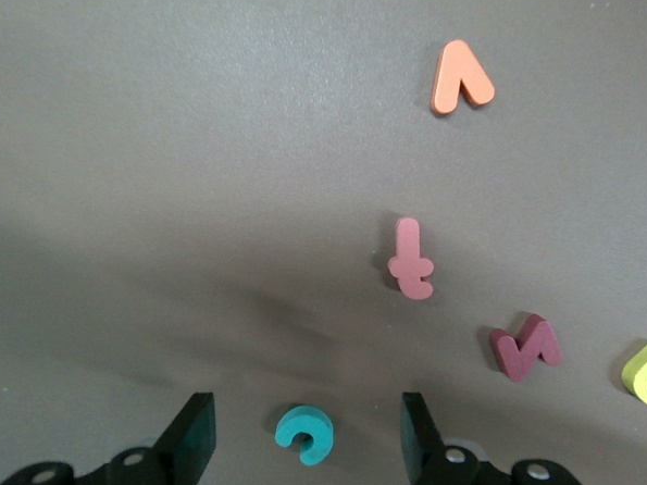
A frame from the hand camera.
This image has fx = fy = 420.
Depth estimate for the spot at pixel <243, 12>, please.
Around 156 mm.
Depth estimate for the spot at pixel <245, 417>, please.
Around 185 mm.
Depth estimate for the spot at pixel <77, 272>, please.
Around 173 mm.
